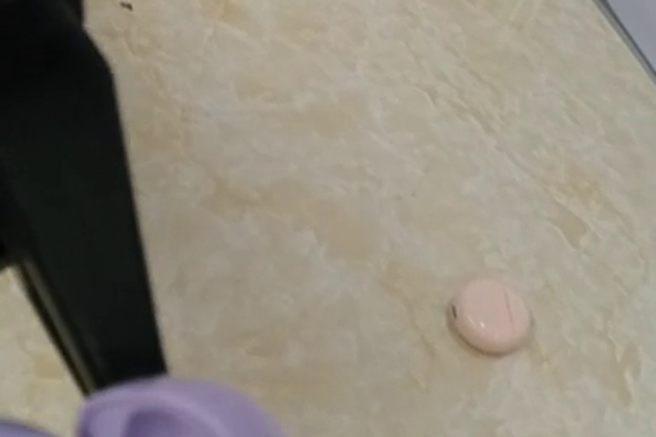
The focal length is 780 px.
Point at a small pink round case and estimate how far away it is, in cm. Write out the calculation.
Location: (489, 315)
Opposite edges: (449, 317), (531, 317)
Size in pixels = 531 - 449 = 82 px
True size ≈ 5.2 cm
Depth = focal length · true size / size in pixels = 780 · 5.2 / 82 = 49.5 cm
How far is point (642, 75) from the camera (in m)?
0.705
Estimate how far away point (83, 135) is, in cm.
10.6
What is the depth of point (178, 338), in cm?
42.7
